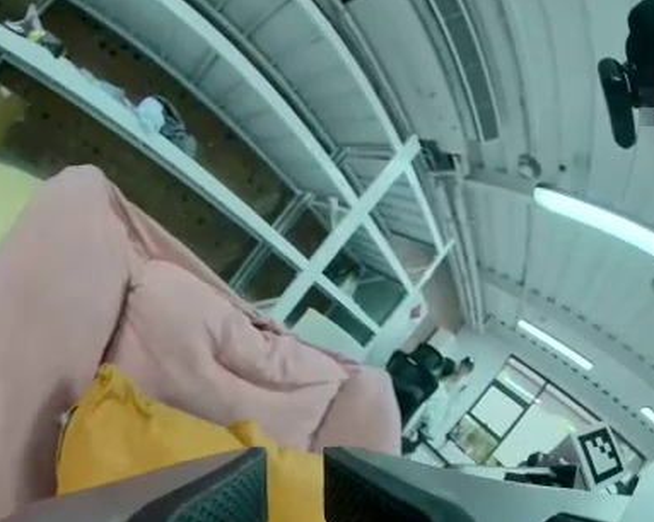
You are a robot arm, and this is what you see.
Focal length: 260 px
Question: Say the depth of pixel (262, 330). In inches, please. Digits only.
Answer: 14.0

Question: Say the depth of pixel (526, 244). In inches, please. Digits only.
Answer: 108.0

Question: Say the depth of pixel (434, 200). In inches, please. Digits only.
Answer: 108.3

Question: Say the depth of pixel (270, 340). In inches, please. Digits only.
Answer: 13.1

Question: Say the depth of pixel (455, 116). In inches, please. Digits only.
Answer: 71.3

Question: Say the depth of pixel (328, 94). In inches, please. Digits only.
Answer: 57.1

